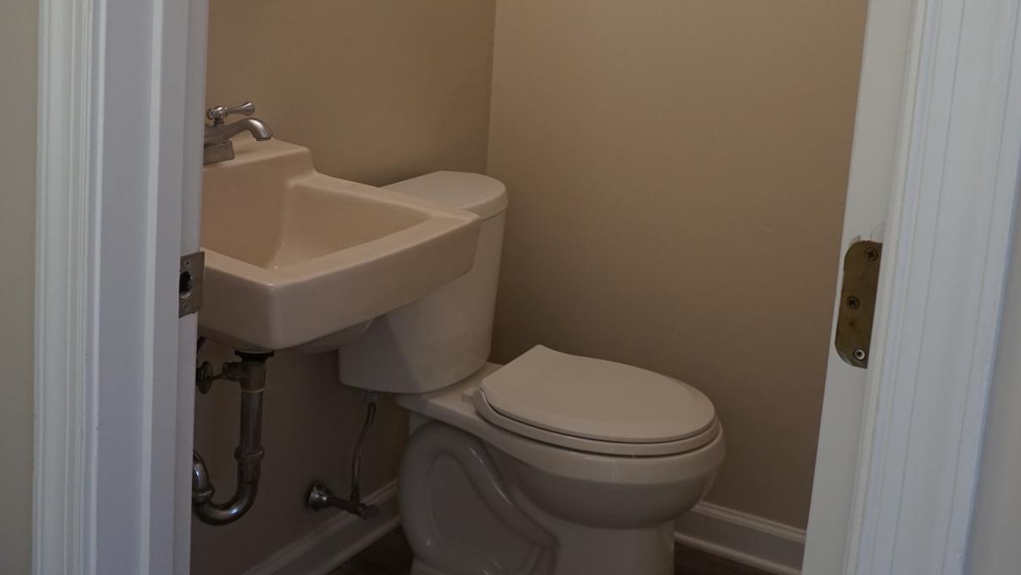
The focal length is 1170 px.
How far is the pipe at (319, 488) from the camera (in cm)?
216.9
